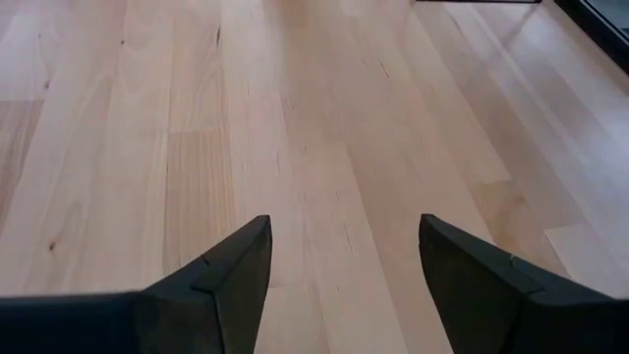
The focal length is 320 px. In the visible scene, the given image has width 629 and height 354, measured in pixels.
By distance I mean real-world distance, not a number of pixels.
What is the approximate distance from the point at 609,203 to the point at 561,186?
42 mm

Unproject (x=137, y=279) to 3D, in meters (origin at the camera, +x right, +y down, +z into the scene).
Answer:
(-0.107, 0.062, 0.192)

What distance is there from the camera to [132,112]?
10.15 inches

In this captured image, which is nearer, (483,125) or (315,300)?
(315,300)

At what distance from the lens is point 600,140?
0.317m

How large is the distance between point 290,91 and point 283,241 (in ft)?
0.472

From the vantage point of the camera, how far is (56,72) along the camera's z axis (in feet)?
0.885

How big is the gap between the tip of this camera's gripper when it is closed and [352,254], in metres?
0.117

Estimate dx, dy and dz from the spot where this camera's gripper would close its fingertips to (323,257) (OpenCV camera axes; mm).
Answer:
(-4, 36, 107)

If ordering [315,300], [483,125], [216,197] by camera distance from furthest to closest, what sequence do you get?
[483,125] > [216,197] > [315,300]

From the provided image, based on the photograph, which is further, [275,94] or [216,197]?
[275,94]

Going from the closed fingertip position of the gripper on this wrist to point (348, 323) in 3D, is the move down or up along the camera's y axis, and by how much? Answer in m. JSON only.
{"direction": "down", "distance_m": 0.071}

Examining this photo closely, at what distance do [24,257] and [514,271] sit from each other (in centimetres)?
25.1

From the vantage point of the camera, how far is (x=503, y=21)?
0.415 m

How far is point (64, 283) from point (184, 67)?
197mm

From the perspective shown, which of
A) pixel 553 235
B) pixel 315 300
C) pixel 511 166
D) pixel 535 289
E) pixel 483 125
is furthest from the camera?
pixel 483 125

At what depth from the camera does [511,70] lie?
0.360 meters

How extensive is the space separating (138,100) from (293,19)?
0.190 metres

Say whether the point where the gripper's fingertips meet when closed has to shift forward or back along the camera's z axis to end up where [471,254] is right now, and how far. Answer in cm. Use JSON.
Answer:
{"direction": "back", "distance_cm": 3.3}

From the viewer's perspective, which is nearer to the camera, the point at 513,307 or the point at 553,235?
the point at 513,307

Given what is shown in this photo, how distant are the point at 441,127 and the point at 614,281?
173 mm

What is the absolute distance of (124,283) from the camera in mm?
190

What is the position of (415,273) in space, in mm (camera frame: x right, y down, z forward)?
(69, 66, 218)

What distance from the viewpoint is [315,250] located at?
21.8 centimetres

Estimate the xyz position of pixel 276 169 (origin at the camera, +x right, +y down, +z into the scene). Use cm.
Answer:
(-2.9, -0.6, 24.8)

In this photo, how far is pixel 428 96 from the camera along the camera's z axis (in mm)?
316

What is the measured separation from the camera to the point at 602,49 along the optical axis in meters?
0.411
